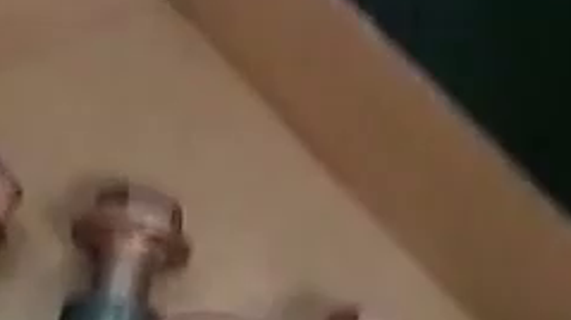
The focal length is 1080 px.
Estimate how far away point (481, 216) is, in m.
0.19
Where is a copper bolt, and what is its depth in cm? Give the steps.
Location: (130, 232)
Endpoints: (93, 269), (174, 198)
Size in pixels = sqrt((174 - 93)^2 + (269 - 198)^2) = 108 px
Actual size: about 2.0 cm
Depth = focal length * actual size / size in pixels = 1080 * 2.0 / 108 = 20.0 cm
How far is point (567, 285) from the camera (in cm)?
18.1
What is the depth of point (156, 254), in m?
0.20
